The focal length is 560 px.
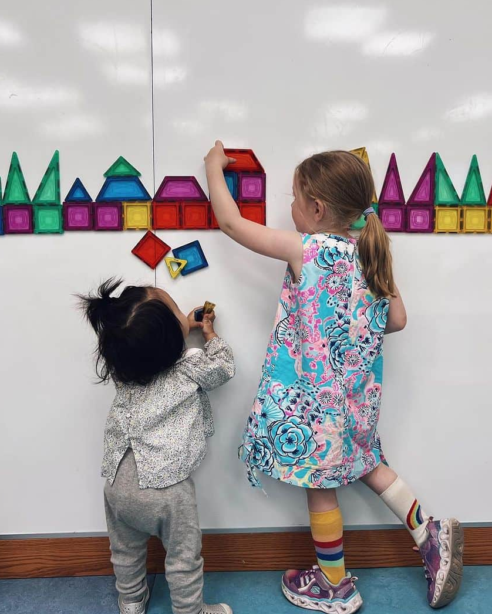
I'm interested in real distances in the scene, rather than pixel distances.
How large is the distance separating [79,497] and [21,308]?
0.50 m

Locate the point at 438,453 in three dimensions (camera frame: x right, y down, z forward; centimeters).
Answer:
(50, 38, 145)

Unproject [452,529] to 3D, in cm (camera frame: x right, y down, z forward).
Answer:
(49, 52, 132)

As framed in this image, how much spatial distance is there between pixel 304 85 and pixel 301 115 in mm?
72

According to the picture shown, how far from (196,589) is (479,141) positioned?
1238mm

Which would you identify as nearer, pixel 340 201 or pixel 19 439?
pixel 340 201

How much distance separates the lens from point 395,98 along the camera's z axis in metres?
1.35

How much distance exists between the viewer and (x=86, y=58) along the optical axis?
134 centimetres

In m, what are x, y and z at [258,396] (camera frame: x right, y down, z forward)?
(0.03, 0.21, 1.33)

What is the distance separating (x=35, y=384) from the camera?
1439 millimetres

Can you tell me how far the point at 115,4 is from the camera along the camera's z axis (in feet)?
4.34

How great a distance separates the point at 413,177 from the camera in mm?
1372

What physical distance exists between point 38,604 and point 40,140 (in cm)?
111

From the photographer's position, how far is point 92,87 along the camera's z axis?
135 centimetres

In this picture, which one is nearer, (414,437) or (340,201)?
(340,201)

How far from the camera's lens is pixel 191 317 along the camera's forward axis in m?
1.38

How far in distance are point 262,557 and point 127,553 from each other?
361 millimetres

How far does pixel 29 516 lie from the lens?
1.47 m

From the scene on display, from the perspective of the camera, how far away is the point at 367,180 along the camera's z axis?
121 centimetres

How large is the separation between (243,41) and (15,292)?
83 cm
